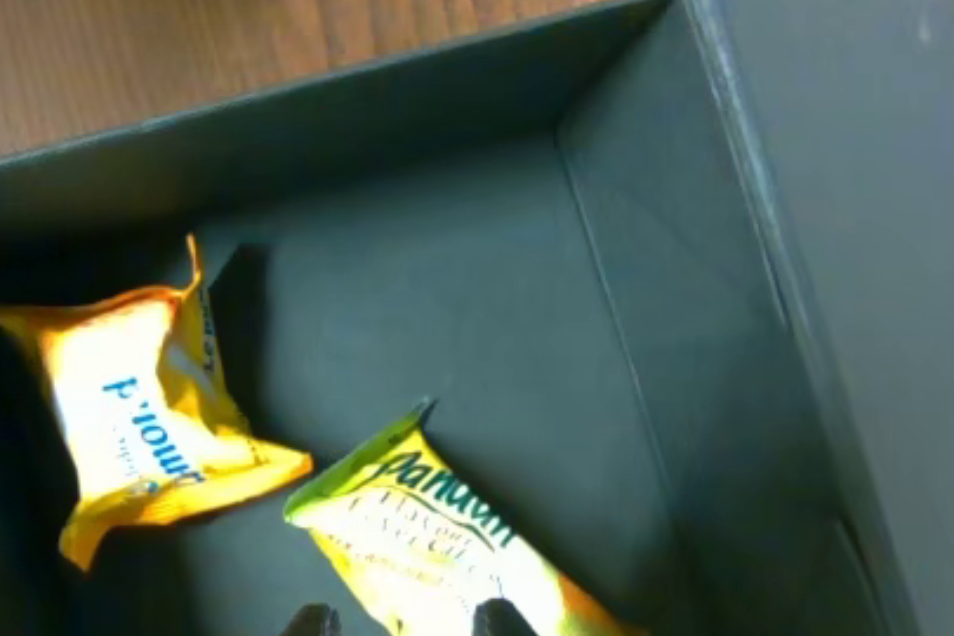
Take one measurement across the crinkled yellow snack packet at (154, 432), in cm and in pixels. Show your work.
Actual span ≈ 5.8 cm
Opposite edges: (99, 303), (190, 515)
Span in pixels = √((190 − 99)² + (515 − 303)²) = 231 px
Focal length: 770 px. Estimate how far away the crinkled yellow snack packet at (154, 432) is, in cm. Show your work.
Distance = focal length × actual span / span in pixels = 770 × 5.8 / 231 = 19.3 cm
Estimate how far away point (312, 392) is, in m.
0.22
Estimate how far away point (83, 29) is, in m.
0.21
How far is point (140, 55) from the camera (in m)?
0.22
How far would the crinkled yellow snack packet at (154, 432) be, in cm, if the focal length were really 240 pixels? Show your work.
Distance = focal length × actual span / span in pixels = 240 × 5.8 / 231 = 6.0 cm
